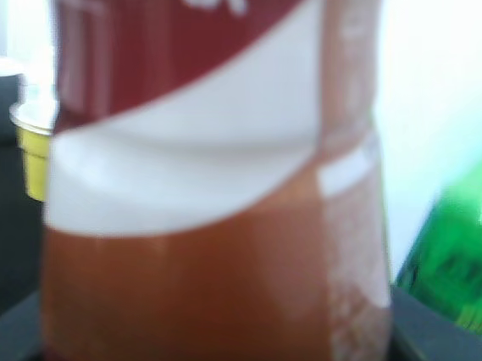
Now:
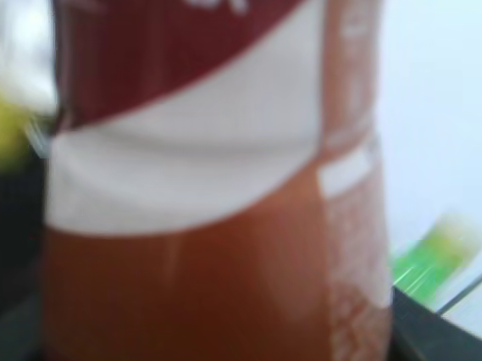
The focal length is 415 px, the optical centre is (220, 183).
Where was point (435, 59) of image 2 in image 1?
out of view
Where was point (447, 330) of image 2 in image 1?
on the gripper
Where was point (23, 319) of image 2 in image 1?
on the gripper
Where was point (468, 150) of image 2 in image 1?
out of view
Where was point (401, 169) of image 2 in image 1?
[472, 88]
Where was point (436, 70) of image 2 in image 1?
out of view
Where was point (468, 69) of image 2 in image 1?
out of view
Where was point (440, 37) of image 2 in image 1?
out of view
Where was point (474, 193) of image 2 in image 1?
out of view
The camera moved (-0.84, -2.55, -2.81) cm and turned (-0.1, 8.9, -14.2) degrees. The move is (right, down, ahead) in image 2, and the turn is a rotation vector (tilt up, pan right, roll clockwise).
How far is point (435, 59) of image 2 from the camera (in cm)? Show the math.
Same point in image 1: out of view, so can't triangulate
Depth by eye ≈ 50.7 cm
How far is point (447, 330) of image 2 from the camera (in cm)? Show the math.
Same point in image 1: it moves with the camera, so can't triangulate
Depth by eye ≈ 7.0 cm
